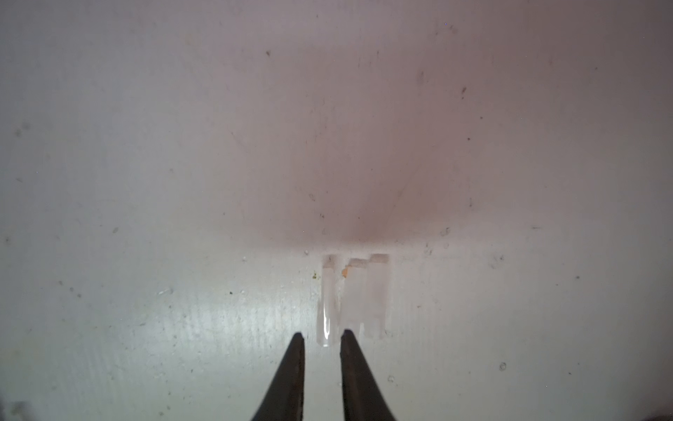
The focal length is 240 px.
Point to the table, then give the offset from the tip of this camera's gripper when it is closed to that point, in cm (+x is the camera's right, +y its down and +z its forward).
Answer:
(145, 182), offset (-9.8, -6.5, 3.2)

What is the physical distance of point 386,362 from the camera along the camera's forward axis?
154mm

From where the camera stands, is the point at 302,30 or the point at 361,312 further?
the point at 361,312

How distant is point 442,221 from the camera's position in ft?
0.464

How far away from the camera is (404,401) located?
0.523ft

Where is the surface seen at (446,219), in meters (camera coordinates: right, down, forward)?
(0.073, 0.005, 0.141)

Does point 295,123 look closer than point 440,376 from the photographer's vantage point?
Yes

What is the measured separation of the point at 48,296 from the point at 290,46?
0.616ft

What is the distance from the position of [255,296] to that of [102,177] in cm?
10.2

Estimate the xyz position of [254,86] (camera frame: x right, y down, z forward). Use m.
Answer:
(-0.037, -0.061, 0.124)

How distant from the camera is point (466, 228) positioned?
143 millimetres

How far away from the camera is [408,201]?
5.44 inches

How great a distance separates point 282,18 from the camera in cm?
12.0

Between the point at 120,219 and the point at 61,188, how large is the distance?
1.28 inches

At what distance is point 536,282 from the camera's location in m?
0.152

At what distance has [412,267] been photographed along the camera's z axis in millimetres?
145

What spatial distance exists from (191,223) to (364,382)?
0.114 metres
